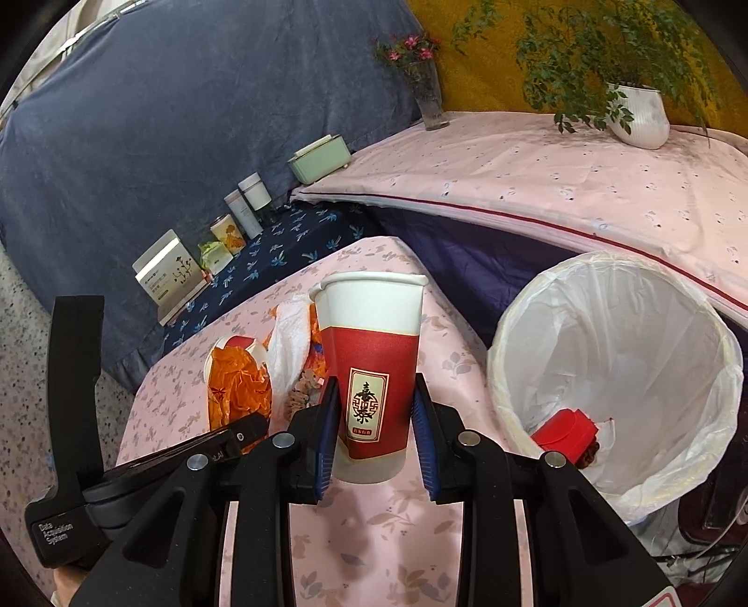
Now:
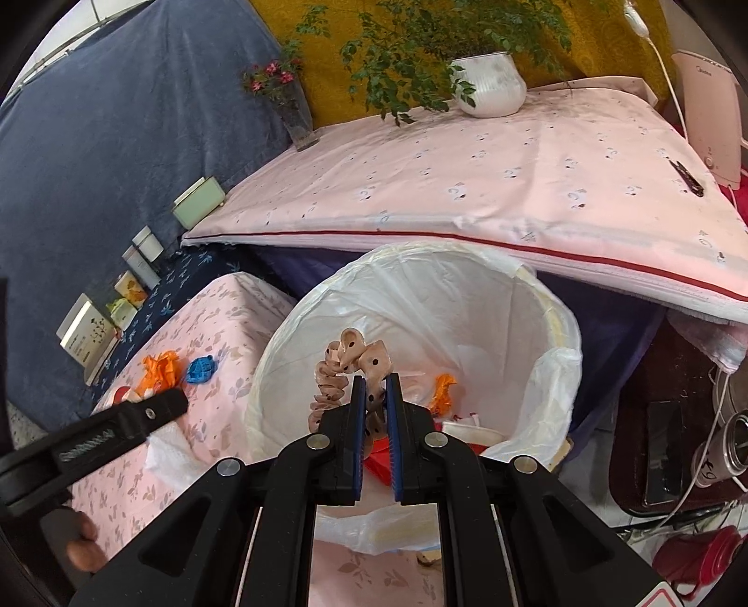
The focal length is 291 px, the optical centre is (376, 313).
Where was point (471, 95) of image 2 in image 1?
[629, 122]
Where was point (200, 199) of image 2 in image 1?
[326, 155]
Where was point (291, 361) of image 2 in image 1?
[517, 342]
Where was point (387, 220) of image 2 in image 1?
[605, 228]
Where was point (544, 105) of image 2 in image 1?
[679, 147]
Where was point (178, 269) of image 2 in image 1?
[287, 222]
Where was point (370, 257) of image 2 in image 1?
[590, 258]
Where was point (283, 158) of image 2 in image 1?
[411, 133]
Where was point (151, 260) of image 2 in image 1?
[256, 209]
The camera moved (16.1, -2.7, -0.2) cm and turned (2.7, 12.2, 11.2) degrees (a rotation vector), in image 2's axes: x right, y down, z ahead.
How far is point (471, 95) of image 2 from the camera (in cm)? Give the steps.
Same point in image 1: (629, 122)
Lens distortion: too large to triangulate
Estimated depth ≈ 40.8 cm
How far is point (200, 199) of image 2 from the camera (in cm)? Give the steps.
Same point in image 1: (326, 155)
Lens distortion: too large to triangulate
Estimated depth ≈ 78.9 cm
